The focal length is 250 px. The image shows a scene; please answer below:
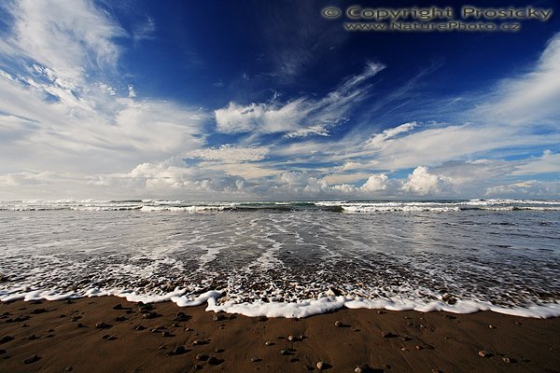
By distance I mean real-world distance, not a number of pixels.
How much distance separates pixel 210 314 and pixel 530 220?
98.7ft

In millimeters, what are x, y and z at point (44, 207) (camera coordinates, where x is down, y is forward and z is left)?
(3744, 45000, 42015)

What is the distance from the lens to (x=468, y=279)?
6789 millimetres

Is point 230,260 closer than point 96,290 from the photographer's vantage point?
No

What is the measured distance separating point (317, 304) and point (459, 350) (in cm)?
240

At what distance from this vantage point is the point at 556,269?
7.67 meters

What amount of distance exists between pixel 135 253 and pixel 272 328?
312 inches

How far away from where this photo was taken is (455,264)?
326 inches

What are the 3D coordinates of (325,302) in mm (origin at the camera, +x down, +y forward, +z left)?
(2453, 5328, -956)

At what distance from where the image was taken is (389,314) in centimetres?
487

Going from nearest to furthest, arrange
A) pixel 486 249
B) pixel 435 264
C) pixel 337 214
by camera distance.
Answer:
pixel 435 264 → pixel 486 249 → pixel 337 214

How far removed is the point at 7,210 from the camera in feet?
124

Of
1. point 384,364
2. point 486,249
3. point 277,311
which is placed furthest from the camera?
point 486,249

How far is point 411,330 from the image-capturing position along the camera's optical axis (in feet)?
14.1

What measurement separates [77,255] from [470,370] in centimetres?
1172

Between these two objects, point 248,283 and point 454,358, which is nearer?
point 454,358

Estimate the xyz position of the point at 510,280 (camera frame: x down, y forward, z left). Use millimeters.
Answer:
(2482, 6680, -6088)

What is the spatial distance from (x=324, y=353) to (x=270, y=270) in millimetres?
4031

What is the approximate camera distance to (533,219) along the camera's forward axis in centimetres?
2375

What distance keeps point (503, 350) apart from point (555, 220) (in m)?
28.6

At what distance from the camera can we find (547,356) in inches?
141

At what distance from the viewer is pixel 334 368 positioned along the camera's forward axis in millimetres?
3363
